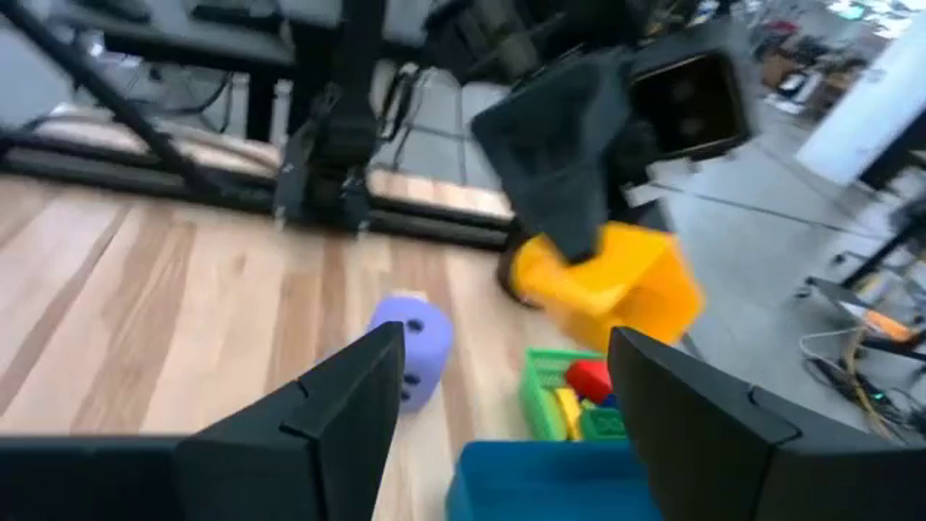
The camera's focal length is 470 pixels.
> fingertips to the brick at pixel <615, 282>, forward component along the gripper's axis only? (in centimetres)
2.6
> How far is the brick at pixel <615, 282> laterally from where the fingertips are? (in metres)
0.032 right
